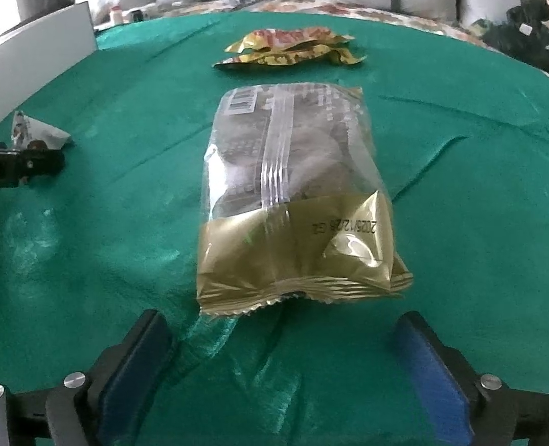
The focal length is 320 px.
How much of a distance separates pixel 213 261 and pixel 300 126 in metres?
0.063

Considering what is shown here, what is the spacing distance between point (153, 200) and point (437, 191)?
16.4cm

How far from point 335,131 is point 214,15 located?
22.75 inches

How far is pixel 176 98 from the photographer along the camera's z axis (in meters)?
0.254

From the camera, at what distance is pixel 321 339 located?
0.373 ft

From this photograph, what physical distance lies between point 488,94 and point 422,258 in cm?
27.6

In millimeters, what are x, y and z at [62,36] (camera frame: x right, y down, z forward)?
(-331, -293, 345)

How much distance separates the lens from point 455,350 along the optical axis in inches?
3.13

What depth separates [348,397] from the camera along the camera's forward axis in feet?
0.321

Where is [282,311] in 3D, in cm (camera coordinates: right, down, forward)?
(0.3, 3.5, 12.2)

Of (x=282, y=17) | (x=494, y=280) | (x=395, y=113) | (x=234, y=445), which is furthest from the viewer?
(x=282, y=17)

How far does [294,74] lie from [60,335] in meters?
0.281

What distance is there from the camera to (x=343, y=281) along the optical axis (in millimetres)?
100

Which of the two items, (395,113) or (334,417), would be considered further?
(395,113)

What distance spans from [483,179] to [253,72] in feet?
0.753

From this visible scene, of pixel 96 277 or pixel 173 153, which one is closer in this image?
pixel 96 277

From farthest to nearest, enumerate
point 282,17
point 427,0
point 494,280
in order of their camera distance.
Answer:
1. point 427,0
2. point 282,17
3. point 494,280

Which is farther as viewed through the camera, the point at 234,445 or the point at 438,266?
the point at 438,266

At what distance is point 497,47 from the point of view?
0.765 metres

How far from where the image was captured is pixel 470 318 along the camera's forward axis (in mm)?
114

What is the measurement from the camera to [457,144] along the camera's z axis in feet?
0.659

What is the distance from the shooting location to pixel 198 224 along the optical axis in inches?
6.07

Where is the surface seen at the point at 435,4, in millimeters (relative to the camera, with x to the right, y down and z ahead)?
(654, -900, 936)
